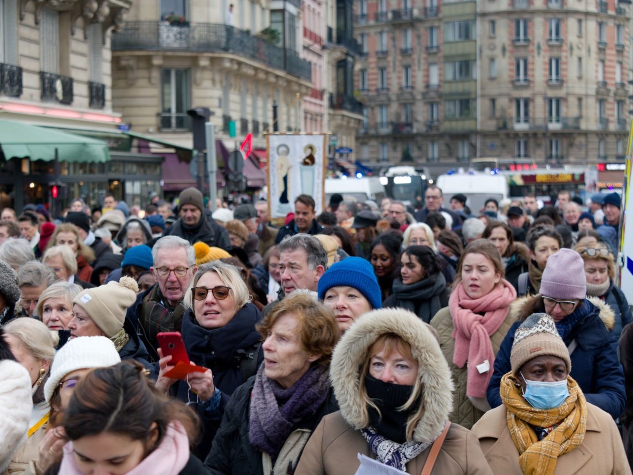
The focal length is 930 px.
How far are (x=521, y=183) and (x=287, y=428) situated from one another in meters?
35.9

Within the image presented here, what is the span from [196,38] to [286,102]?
407 inches

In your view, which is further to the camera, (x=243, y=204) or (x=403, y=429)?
(x=243, y=204)

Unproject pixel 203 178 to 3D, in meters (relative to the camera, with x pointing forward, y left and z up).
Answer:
(15.20, 1.85, 0.96)

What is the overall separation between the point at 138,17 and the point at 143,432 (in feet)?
102

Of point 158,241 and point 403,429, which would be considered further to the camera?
point 158,241

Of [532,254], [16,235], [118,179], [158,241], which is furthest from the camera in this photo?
[118,179]

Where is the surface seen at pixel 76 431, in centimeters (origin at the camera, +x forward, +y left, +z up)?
(285, 74, -59)

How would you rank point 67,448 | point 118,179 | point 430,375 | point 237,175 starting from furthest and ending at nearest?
point 118,179, point 237,175, point 430,375, point 67,448

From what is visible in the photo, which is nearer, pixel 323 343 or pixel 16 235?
pixel 323 343

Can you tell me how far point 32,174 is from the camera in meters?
20.6

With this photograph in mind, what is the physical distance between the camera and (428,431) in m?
3.48

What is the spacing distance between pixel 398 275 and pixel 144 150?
22.1 m

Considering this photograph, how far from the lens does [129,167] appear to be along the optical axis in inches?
1050

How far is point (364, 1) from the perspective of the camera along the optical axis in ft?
251

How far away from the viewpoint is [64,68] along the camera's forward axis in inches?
917

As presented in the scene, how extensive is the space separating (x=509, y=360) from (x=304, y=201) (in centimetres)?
493

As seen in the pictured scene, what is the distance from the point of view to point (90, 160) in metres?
16.9

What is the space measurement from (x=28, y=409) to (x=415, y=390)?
1.67m

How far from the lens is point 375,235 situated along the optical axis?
438 inches

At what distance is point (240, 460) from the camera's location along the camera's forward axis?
405cm

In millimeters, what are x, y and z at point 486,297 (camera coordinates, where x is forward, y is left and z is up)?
(6085, -1108, -389)

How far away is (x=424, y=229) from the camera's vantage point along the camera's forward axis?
9.20 metres
